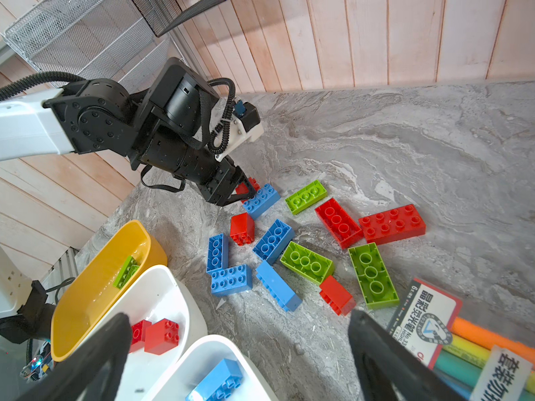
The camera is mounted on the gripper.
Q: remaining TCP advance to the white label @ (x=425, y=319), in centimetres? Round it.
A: about 8 cm
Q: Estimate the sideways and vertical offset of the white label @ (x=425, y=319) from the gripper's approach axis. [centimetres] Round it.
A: right 18 cm; down 11 cm
